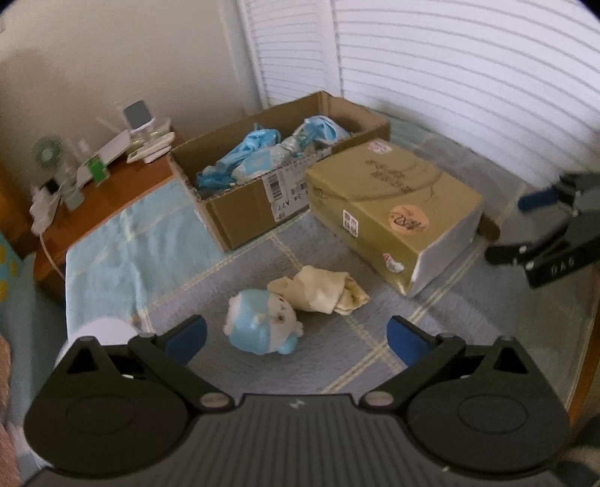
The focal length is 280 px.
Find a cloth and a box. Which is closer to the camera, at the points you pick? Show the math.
Cloth: at (315, 290), depth ~ 19.6 cm
Box: at (240, 214), depth ~ 24.6 cm
Compare the depths: 19.6 < 24.6
Closer to the camera: cloth
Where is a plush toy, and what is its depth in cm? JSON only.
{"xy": [261, 323], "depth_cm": 17.6}
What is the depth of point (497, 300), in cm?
18.9
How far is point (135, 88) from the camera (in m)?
0.652
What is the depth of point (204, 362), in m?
0.202
